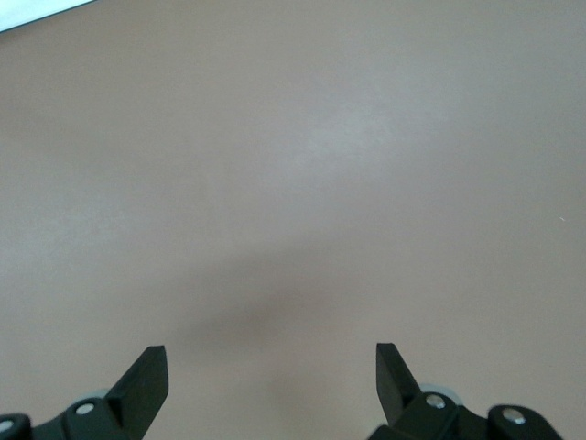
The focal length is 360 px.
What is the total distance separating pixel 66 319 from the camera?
2.150 feet

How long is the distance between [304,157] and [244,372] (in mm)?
403

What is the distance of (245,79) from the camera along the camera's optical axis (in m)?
0.602

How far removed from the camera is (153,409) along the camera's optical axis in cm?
13.4

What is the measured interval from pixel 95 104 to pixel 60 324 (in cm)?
40.8

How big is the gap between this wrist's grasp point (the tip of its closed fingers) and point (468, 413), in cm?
8.5

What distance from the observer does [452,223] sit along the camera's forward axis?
23.74 inches

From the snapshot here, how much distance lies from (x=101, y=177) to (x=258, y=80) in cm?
32.8

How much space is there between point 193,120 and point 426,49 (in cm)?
40.9

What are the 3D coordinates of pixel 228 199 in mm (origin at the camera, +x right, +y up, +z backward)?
(-117, 39, -622)

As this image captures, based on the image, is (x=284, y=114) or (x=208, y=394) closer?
(x=284, y=114)

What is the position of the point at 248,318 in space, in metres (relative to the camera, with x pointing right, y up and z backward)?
(-0.084, -0.175, -0.638)

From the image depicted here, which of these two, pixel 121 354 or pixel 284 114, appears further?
pixel 121 354

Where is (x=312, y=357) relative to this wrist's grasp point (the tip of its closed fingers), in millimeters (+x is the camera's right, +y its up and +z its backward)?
(42, -186, -473)

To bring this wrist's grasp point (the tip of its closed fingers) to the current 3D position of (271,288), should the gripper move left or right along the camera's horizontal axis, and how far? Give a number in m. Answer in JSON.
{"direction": "left", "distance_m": 0.032}

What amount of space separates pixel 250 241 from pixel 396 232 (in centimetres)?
25.3

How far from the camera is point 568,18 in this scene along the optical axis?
0.566m

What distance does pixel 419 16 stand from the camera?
1.897 feet

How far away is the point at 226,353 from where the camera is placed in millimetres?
645

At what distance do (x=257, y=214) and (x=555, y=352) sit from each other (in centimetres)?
57.2

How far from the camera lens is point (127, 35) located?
606 mm

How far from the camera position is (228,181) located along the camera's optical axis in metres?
0.619

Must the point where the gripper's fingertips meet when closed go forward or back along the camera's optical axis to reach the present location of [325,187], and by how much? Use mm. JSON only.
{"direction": "forward", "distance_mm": 447}

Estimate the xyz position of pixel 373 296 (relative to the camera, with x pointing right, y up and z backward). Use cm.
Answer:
(13.6, -13.2, -62.1)
